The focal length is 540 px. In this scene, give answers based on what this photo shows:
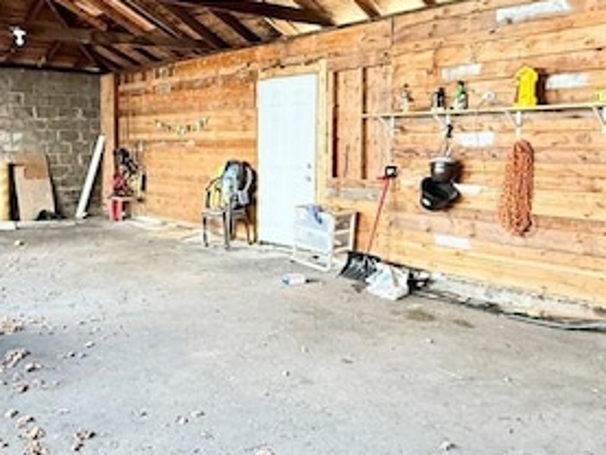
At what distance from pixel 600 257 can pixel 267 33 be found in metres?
4.54

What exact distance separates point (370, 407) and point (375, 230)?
3201 millimetres

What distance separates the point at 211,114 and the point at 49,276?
3.71 meters

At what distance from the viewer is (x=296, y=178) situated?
22.5 ft

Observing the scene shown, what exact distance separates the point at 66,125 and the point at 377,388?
8413 millimetres

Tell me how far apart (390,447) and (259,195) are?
494 cm

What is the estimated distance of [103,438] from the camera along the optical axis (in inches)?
99.8

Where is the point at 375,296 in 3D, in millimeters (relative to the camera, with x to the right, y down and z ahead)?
(590, 625, 5345)

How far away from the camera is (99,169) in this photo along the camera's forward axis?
9882 mm

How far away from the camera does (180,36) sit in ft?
24.4

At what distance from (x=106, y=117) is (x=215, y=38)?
3.55m

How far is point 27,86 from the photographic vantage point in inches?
349

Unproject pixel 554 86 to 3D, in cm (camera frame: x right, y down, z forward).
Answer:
(197, -119, 482)

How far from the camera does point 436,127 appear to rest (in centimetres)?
553

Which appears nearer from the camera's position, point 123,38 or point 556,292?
point 556,292

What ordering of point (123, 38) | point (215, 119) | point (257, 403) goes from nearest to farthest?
point (257, 403) → point (123, 38) → point (215, 119)

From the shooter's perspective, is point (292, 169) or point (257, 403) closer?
point (257, 403)

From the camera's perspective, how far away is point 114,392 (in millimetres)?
2996

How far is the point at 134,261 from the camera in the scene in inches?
246

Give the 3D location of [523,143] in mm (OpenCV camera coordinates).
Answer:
(1784, -749, 4967)

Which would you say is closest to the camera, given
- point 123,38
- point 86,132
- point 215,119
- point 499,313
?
point 499,313

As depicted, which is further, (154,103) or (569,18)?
(154,103)

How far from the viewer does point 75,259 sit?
6234mm
